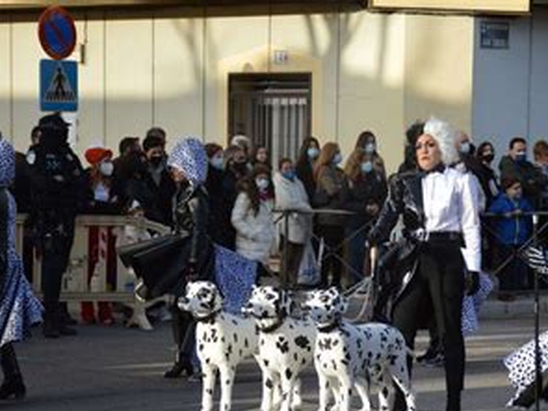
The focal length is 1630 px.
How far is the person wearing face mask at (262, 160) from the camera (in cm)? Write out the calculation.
Edges: (258, 145), (258, 168)
Actual size ~ 28.4 cm
Apparent size = 168 - 145 = 23 px
Depth = focal length * actual size / apparent size = 1630 * 28.4 / 23 = 2012.7 cm
